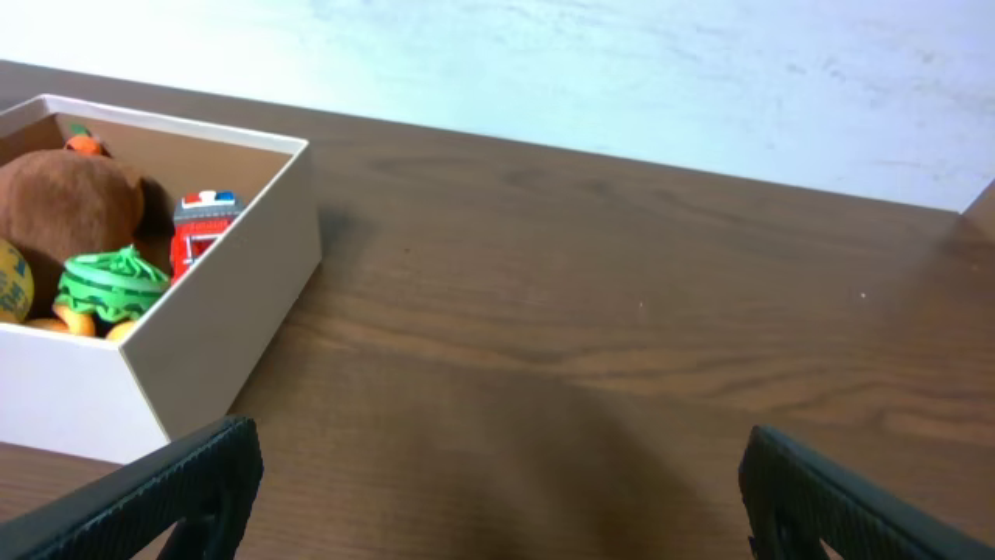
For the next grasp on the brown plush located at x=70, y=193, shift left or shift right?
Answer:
left
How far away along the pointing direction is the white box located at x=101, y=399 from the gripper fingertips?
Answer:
approximately 10.1 cm
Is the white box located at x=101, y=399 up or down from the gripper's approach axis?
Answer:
down
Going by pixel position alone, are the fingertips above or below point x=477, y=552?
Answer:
above
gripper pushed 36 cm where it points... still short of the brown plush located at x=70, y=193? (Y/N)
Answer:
N
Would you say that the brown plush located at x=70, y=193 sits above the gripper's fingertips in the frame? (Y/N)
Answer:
Y
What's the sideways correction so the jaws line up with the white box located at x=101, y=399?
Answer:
left: 16.9 cm
